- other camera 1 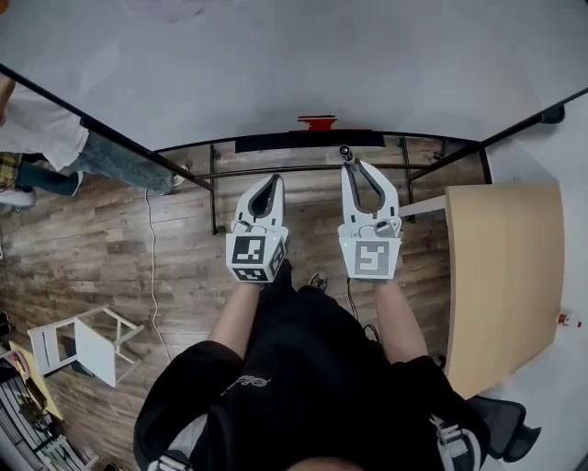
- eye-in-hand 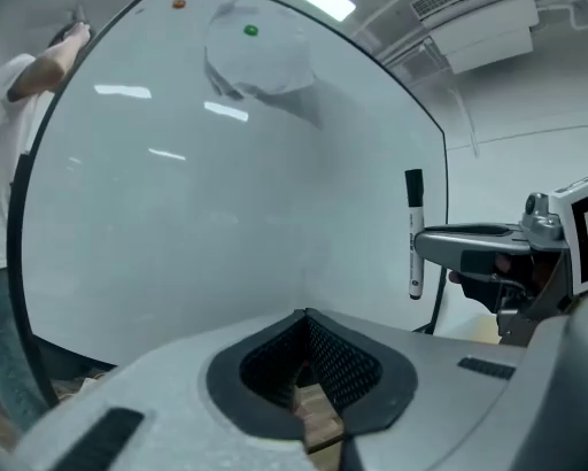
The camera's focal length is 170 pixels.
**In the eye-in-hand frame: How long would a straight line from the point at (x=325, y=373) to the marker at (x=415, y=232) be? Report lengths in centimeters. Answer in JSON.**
{"estimate_cm": 14.9}

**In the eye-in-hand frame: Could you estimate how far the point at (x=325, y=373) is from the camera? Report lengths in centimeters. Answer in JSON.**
{"estimate_cm": 8.4}

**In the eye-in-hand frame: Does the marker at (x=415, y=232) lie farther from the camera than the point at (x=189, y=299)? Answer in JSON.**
{"estimate": false}

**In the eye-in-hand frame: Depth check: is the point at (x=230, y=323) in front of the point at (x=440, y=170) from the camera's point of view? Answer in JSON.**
{"estimate": true}

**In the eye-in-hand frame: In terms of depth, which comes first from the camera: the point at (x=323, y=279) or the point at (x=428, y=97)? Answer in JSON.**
{"estimate": "point at (x=323, y=279)"}

